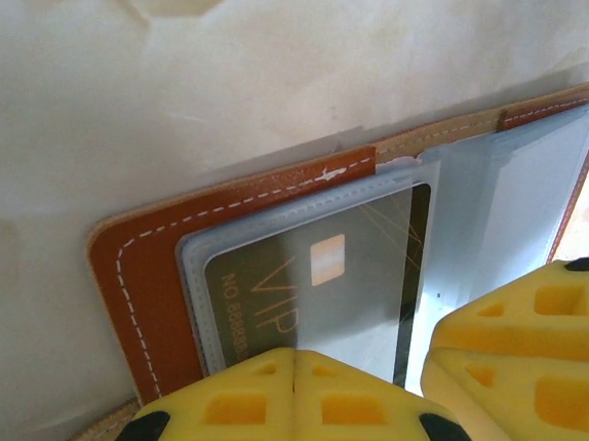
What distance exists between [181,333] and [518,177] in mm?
96

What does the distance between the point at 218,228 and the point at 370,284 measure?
0.044 meters

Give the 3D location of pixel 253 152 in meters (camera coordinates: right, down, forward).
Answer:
(-0.007, -0.012, 0.074)

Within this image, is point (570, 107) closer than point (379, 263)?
No

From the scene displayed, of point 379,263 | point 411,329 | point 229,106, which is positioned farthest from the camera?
point 411,329

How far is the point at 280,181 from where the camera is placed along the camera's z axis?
0.076 meters

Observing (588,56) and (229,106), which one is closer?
(229,106)

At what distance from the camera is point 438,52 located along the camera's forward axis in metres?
0.090

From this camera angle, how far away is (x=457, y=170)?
100 mm

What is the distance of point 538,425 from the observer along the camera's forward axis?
6.7 centimetres

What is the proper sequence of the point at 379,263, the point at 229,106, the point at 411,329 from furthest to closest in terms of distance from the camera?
1. the point at 411,329
2. the point at 379,263
3. the point at 229,106

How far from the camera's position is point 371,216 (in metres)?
0.088

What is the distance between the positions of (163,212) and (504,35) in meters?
0.092

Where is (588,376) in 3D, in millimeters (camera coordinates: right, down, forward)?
(53, 28, 72)

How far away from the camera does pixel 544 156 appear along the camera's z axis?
116 millimetres

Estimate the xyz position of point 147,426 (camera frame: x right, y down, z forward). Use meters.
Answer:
(-0.022, 0.031, 0.059)

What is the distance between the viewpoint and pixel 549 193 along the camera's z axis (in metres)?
0.130

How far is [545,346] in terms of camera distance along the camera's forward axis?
8.6cm

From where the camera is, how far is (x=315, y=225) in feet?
0.266

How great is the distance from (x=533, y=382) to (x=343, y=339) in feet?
0.137

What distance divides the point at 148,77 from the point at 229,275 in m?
0.036

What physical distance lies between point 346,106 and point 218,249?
0.125 feet

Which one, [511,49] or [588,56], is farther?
[588,56]
